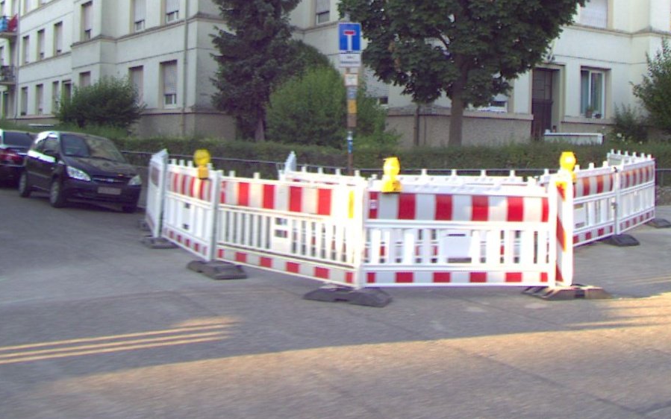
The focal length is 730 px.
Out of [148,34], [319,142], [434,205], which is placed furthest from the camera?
[148,34]

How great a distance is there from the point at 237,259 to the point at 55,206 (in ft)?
23.4

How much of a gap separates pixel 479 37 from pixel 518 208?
28.4ft

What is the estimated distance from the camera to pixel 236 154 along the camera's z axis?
15150mm

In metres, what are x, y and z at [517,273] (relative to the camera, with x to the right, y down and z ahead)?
(1.85, 0.61, 7.71)

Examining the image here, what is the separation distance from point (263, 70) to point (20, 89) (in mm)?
30129

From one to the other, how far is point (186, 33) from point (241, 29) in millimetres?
5064

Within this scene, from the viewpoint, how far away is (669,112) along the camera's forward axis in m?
23.0

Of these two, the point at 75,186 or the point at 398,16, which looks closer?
the point at 75,186

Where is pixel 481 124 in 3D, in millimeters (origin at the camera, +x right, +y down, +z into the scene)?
(4426, -2536, 22570)

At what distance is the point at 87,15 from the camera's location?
31309mm

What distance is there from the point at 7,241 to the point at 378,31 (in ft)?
30.5

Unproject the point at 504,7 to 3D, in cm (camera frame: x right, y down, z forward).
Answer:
(336, -387, 1448)

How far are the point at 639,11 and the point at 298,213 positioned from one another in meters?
22.4

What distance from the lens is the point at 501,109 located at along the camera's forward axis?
22.9 meters

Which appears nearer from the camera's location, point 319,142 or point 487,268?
point 487,268

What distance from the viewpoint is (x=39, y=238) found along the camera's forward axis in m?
9.86

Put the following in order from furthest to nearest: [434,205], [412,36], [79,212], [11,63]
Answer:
[11,63] → [412,36] → [79,212] → [434,205]

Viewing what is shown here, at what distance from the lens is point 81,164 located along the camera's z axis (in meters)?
13.8

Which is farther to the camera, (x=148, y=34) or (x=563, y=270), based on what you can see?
(x=148, y=34)

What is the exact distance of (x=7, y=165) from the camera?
17.3 m

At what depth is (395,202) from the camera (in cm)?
721

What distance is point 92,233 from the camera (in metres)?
10.4
